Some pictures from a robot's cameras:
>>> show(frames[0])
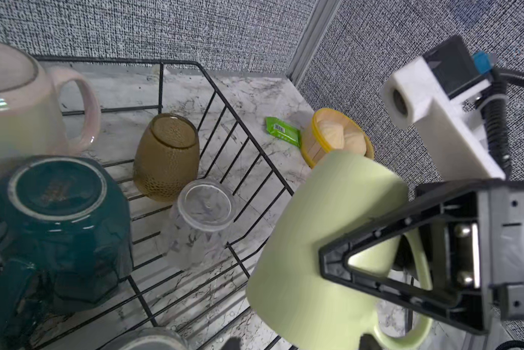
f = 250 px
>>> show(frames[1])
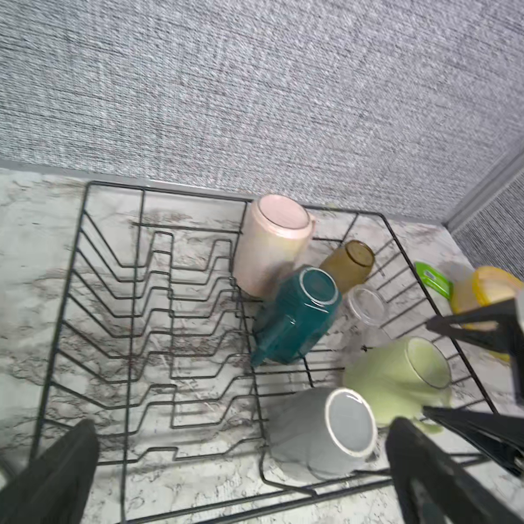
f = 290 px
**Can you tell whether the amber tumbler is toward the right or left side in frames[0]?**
Left

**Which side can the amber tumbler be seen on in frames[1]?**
Right

